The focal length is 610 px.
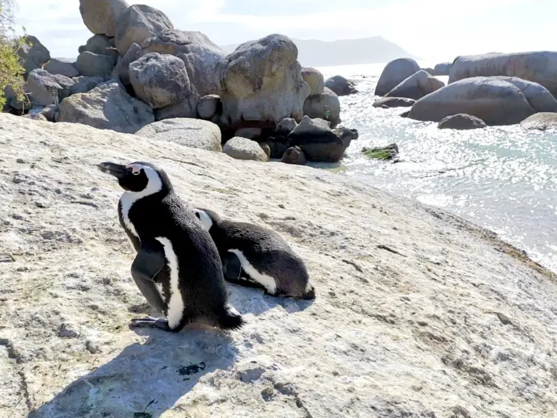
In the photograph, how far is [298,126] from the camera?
17609 millimetres

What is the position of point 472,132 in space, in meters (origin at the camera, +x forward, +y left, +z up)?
(23.15, -7.32, 2.88)

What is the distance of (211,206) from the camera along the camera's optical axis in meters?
5.21

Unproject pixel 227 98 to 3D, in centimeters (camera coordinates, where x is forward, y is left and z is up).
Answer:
(1906, 159, 346)

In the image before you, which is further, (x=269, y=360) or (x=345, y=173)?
(x=345, y=173)

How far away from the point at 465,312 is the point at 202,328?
7.24 feet

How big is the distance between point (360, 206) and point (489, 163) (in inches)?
479

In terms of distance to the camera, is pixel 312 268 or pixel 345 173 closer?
pixel 312 268

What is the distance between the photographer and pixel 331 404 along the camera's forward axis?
2870 mm

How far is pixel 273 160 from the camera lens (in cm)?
1694

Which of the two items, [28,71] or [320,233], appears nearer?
[320,233]

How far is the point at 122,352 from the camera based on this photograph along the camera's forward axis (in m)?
2.94

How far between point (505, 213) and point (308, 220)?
27.2 ft

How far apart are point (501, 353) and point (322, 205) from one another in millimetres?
2640

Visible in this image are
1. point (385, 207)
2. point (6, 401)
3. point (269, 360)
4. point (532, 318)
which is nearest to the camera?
point (6, 401)

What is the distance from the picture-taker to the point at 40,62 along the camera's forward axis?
26.4 m

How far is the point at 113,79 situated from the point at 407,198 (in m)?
13.6

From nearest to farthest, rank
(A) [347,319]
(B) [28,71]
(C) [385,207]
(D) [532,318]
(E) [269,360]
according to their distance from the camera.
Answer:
(E) [269,360] → (A) [347,319] → (D) [532,318] → (C) [385,207] → (B) [28,71]

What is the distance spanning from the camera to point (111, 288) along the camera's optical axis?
3.52 meters

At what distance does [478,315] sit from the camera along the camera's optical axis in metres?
4.55

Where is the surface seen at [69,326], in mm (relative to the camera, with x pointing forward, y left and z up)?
(3096, 1075, -606)

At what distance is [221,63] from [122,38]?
6007 millimetres

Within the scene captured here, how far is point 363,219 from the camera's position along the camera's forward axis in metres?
6.26
